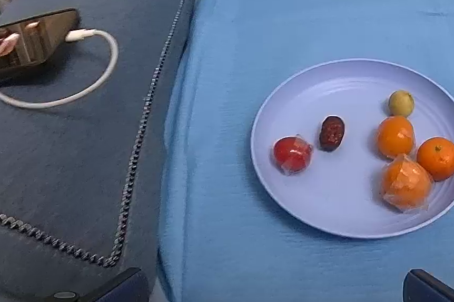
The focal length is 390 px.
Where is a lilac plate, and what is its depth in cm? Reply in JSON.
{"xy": [335, 194], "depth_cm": 33.4}
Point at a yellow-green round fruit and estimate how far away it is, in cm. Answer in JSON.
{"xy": [400, 102], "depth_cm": 35.9}
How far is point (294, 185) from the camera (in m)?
0.342
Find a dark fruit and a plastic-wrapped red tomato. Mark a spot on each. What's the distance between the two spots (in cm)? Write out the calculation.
Dark fruit: pixel (332, 131), depth: about 35.1 cm
Plastic-wrapped red tomato: pixel (291, 152), depth: about 33.4 cm
Difference in the image plane: about 4.3 cm
Depth difference = 35.1 - 33.4 = 1.7 cm
Straight-line distance = sqrt(difference in the image plane^2 + depth difference^2) = sqrt(4.3^2 + 1.7^2) = 4.6 cm
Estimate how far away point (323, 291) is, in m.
0.291
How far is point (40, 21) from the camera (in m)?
0.271
